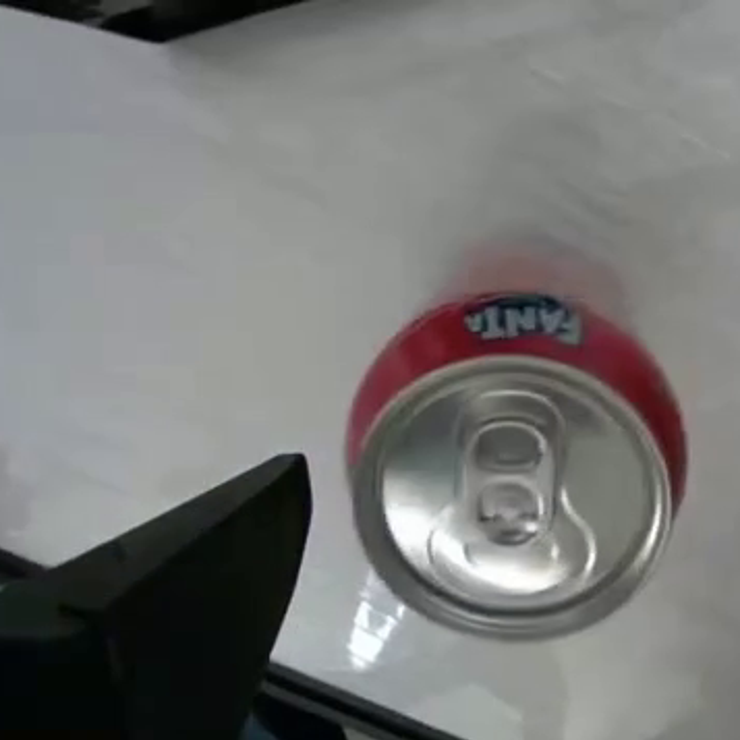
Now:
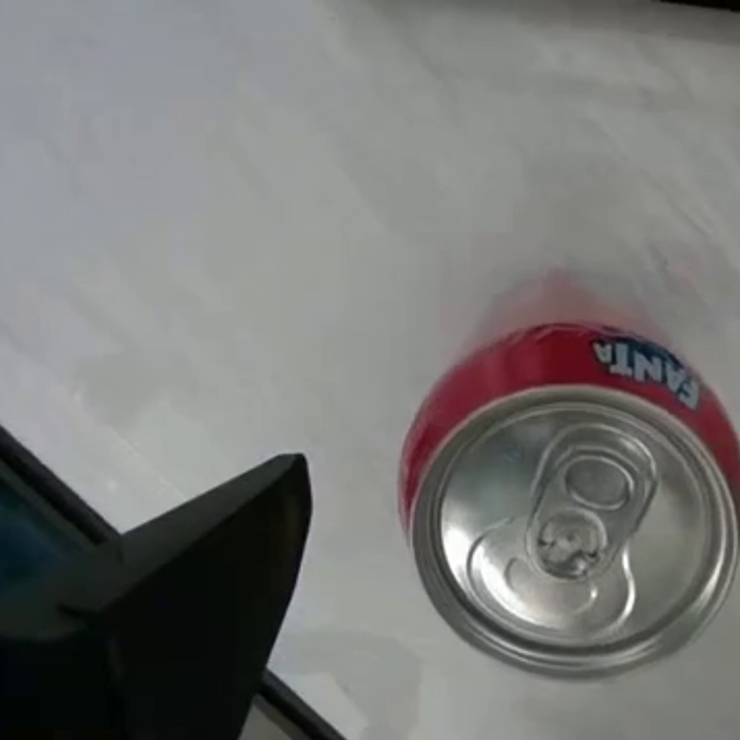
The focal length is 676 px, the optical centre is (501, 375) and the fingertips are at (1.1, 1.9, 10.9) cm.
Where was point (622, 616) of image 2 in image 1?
[588, 561]
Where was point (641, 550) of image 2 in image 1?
[579, 495]
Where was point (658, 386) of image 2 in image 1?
[534, 336]
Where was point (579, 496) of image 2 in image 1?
[498, 464]
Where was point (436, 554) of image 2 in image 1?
[400, 560]
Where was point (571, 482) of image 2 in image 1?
[486, 454]
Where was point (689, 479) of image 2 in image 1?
[596, 414]
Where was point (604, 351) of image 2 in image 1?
[474, 321]
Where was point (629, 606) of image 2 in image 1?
[590, 550]
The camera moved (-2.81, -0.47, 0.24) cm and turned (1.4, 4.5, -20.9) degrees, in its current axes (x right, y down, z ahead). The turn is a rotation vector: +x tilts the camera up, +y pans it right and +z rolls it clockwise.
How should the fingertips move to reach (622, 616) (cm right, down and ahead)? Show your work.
In image 1: (588, 561)
Lens distortion: small
Corrected for the turn = (588, 561) rotated by (-1.4, -4.5, 20.9) degrees = (461, 587)
Disparity in x = 461 - 622 = -161 px
Pixels from centre = 461 - 501 = -40 px
Depth = (focal length * move right - pixels from centre * move ahead) / disparity = (676 * (-2.81) - (-40) * 0.24) / (-161) = (-1899.56 - (-9.6)) / (-161) = -1889.96 / (-161) = 11.7 cm
Right of the camera = (x - centre x) * depth / focal length = (622 - 501) * 11.7 / 676 = 2.1 cm
Down from the camera = (y - centre y) * depth / focal length = (616 - 375) * 11.7 / 676 = 4.2 cm
Offset = (right, down, depth) - fingertips = (2.1, 4.2, 11.7) - (1.1, 1.9, 10.9) = (1.0, 2.3, 0.8) cm
Between the fingers? no
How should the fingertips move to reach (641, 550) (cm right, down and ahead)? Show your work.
In image 1: (579, 495)
Lens distortion: small
Corrected for the turn = (579, 495) rotated by (-1.4, -4.5, 20.9) degrees = (476, 522)
Disparity in x = 476 - 641 = -165 px
Pixels from centre = 476 - 501 = -25 px
Depth = (focal length * move right - pixels from centre * move ahead) / disparity = (676 * (-2.81) - (-25) * 0.24) / (-165) = (-1899.56 - (-6)) / (-165) = -1893.56 / (-165) = 11.5 cm
Right of the camera = (x - centre x) * depth / focal length = (641 - 501) * 11.5 / 676 = 2.4 cm
Down from the camera = (y - centre y) * depth / focal length = (550 - 375) * 11.5 / 676 = 3.0 cm
Offset = (right, down, depth) - fingertips = (2.4, 3.0, 11.5) - (1.1, 1.9, 10.9) = (1.3, 1.1, 0.6) cm
Between the fingers? maybe
